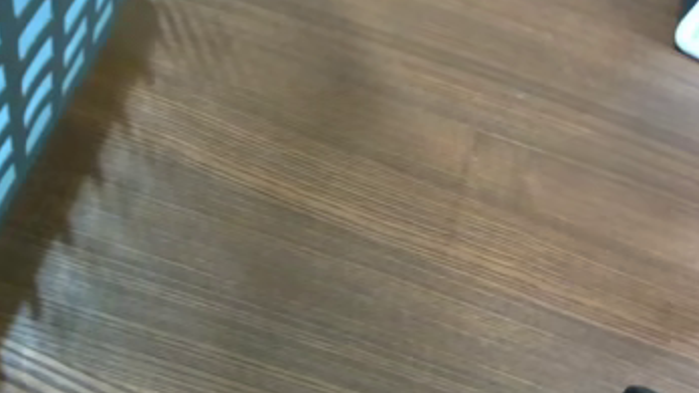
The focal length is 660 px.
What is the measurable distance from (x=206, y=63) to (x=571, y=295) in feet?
0.825

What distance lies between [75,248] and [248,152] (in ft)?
0.357

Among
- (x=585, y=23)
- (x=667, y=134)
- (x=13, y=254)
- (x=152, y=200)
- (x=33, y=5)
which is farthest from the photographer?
(x=585, y=23)

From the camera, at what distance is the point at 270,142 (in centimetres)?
37.6

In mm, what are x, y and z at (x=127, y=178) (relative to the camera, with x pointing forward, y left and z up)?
(340, 119, 10)

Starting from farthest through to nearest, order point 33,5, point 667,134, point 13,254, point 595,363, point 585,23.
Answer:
1. point 585,23
2. point 667,134
3. point 595,363
4. point 13,254
5. point 33,5

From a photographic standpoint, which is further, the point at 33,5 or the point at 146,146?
the point at 146,146

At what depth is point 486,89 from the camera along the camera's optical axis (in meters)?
0.444

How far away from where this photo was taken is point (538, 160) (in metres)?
0.425

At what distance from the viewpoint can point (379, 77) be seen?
424mm

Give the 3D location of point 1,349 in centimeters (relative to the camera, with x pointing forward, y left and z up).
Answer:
(28.0, 15.8, -6.9)

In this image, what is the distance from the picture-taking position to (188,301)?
0.316 metres

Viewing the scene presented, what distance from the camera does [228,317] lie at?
318 mm

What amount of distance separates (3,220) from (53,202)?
26mm

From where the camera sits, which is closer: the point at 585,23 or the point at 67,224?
the point at 67,224

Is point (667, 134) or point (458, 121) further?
point (667, 134)

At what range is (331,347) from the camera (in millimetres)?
325

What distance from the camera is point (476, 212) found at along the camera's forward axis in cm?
39.1

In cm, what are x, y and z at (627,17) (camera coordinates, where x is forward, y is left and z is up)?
(52.2, -21.2, 13.8)

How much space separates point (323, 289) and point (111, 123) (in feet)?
0.487

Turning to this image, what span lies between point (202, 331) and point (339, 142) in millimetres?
141

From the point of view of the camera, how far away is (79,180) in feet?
1.086

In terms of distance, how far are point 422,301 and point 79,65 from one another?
21.4 cm
